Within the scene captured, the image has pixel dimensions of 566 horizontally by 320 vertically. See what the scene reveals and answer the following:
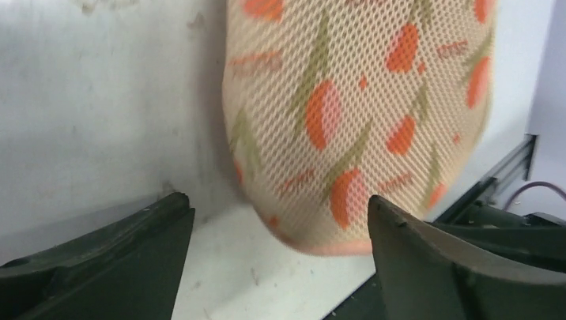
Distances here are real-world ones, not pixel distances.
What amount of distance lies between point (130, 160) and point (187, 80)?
39 millimetres

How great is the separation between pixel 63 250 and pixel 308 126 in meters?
0.094

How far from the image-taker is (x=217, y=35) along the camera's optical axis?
0.144 m

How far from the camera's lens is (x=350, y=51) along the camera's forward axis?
14.3 cm

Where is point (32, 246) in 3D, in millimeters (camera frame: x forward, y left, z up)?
(116, 85, -30)

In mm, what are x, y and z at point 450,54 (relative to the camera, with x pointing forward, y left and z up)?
(177, -88, 55)

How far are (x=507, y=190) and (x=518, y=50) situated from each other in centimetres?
26.0

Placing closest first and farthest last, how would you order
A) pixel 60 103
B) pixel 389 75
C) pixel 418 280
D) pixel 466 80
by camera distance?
pixel 418 280
pixel 60 103
pixel 389 75
pixel 466 80

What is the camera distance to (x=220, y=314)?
185 mm

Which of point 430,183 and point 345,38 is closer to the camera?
point 345,38

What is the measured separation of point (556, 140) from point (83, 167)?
2.410ft

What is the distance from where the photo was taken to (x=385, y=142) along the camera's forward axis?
171 millimetres

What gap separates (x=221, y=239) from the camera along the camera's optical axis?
17.3 cm

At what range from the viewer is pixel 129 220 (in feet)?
0.354

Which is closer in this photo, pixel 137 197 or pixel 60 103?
pixel 60 103

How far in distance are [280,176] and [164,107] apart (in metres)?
0.053

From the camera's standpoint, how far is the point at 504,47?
1.294 feet

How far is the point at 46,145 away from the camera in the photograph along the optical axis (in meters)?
0.112

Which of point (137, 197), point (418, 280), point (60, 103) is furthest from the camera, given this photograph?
point (137, 197)

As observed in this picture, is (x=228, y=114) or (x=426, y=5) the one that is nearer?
(x=228, y=114)

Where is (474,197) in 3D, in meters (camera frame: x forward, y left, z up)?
(0.442, -0.252, -0.050)

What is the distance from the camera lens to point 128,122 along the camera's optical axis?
0.128m
